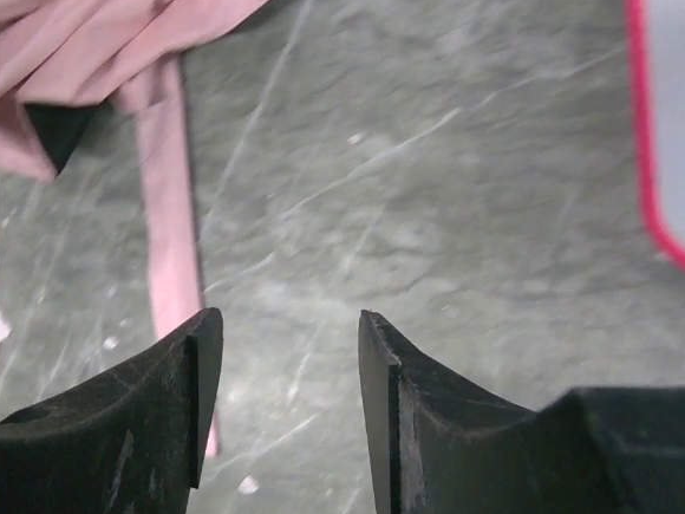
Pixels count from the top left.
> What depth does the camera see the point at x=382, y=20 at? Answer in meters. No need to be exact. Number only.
0.23
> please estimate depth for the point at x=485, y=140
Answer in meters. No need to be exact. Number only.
0.22
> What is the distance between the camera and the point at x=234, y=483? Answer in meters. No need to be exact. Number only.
0.26
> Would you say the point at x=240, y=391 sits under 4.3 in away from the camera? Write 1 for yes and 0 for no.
0
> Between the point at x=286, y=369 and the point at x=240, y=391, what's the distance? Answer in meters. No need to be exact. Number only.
0.03
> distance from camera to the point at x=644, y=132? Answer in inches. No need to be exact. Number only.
7
